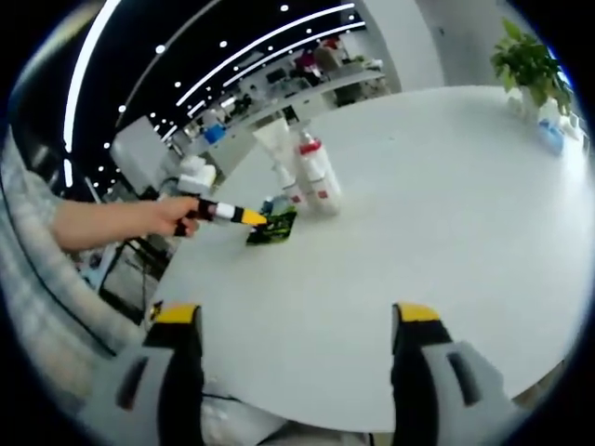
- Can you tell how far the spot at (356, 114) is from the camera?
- 0.709 meters
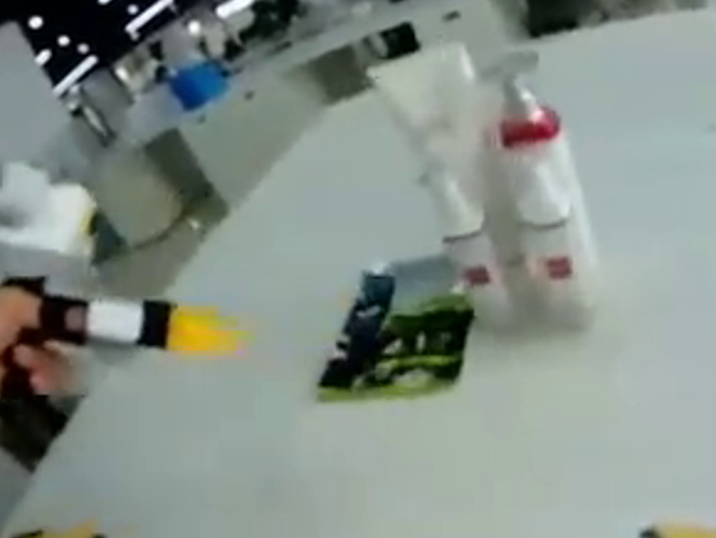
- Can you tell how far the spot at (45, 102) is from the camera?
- 3.859 meters
